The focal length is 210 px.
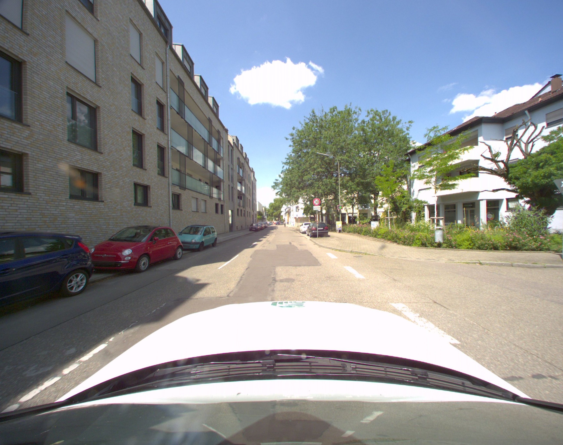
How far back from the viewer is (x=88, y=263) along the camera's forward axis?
200 inches

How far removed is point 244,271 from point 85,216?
723 cm

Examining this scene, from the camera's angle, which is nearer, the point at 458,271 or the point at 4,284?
the point at 4,284

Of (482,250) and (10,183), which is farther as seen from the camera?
(482,250)

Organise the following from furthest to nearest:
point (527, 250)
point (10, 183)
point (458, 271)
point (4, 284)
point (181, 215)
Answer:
point (181, 215)
point (527, 250)
point (10, 183)
point (458, 271)
point (4, 284)

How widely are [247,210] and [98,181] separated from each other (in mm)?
34979

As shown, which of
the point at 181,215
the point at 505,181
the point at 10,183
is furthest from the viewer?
the point at 181,215

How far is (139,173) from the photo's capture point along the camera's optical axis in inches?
465

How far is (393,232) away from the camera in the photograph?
13.9m

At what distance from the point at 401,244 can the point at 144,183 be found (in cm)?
1504

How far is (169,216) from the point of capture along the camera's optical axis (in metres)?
14.6

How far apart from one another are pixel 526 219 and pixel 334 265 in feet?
29.9

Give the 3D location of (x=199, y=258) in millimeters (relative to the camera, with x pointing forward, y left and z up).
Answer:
(9655, 3930, -1660)

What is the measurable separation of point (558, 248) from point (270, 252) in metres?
11.8

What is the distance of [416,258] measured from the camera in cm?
820

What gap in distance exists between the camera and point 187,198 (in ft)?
57.2

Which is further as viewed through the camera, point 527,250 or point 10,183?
point 527,250

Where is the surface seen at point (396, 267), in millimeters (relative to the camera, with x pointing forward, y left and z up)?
(6799, -3591, -1473)

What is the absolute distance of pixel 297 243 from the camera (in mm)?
14932

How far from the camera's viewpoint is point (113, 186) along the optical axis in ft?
32.7

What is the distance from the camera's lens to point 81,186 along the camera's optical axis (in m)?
8.64

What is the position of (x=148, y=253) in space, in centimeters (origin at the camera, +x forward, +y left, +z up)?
(726, 472, -109)

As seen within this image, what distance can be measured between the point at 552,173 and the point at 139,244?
1602 cm
